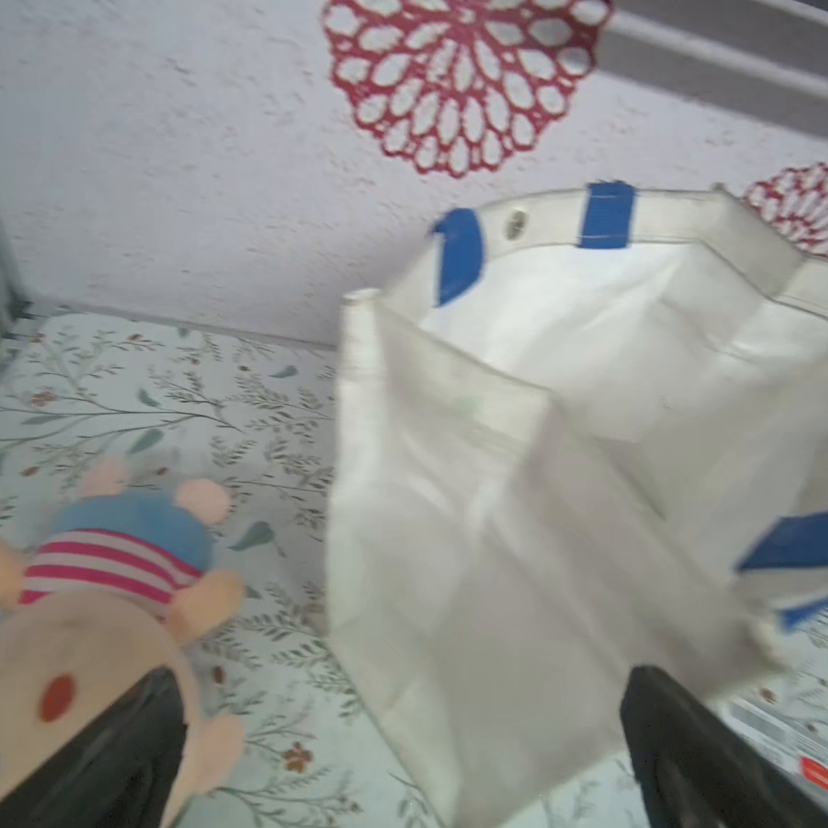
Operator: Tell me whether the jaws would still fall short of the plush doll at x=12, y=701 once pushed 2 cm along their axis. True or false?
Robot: true
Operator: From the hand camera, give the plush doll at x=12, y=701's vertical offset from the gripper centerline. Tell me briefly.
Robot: Estimate: 7.6 cm down.
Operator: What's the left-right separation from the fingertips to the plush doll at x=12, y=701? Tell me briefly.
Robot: Around 14.7 cm left.
